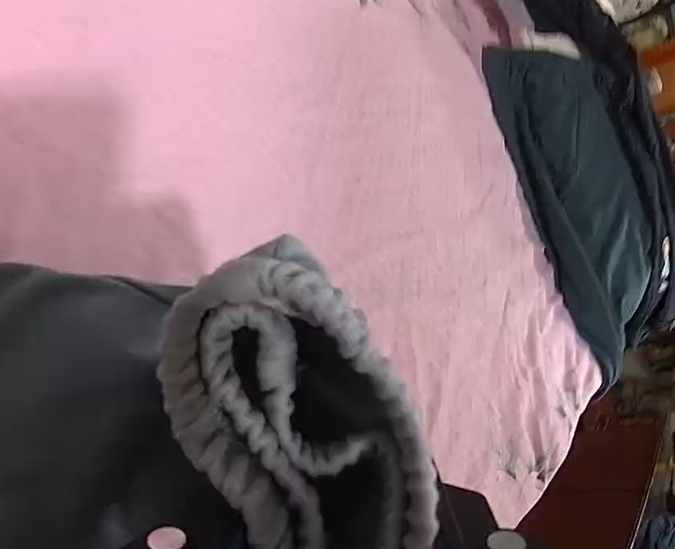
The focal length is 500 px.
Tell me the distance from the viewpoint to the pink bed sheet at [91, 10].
19.9 cm
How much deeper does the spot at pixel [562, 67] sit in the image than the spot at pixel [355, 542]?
51.6 cm
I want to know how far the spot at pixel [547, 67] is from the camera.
60.1 cm
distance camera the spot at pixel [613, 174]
58.8 cm
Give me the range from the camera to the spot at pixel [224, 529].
8.0 cm
